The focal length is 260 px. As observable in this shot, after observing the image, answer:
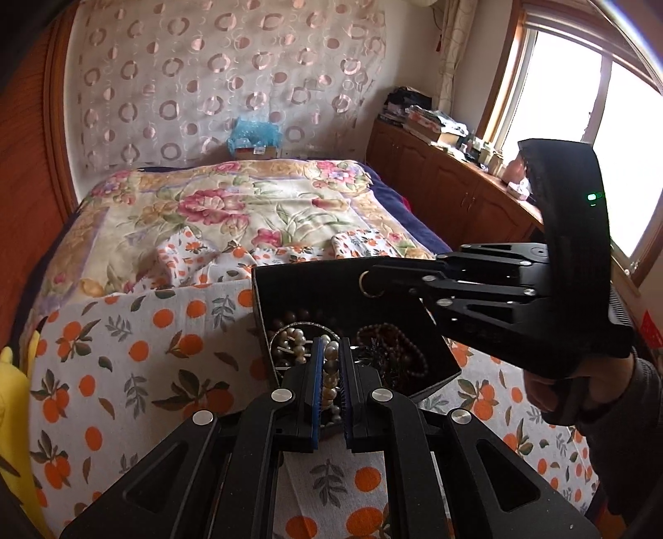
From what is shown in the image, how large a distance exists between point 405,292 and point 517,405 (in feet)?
0.693

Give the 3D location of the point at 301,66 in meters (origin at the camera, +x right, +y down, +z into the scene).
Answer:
(-0.206, -1.516, 1.310)

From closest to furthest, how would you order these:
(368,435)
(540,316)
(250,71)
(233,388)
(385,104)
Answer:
(368,435), (540,316), (233,388), (250,71), (385,104)

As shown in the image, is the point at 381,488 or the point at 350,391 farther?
the point at 381,488

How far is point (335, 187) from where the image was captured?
1116 millimetres

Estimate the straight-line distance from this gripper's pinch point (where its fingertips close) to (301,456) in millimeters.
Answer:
95

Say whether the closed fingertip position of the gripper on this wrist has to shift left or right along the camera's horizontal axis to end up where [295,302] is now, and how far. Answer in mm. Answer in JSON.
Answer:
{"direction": "left", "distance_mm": 31}

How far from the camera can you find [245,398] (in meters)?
0.173

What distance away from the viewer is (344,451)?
159 millimetres

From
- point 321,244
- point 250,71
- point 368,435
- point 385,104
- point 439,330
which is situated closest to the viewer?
point 368,435

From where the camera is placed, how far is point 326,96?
60.45 inches

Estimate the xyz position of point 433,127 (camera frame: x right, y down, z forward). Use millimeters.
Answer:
(665, -1005, 1346)

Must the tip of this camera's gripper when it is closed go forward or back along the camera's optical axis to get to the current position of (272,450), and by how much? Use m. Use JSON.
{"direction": "back", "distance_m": 0.077}

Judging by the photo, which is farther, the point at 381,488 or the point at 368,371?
the point at 381,488

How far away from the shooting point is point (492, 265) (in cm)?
14.7

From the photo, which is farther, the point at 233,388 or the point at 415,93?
the point at 415,93

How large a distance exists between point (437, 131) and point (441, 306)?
1678 mm

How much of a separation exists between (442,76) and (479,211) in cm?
119.6

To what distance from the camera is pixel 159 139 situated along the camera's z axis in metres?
1.274

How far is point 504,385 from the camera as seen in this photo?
221 millimetres

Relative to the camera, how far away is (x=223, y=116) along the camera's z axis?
4.601 feet

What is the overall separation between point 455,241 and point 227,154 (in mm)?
1672

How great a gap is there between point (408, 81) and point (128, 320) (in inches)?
94.58

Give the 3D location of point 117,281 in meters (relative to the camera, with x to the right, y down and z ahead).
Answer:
(-0.572, -0.002, 0.505)

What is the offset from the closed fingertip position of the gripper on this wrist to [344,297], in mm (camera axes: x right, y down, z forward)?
(13, -21, 109)

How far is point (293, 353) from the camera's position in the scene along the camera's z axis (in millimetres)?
179

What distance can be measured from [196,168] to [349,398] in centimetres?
128.6
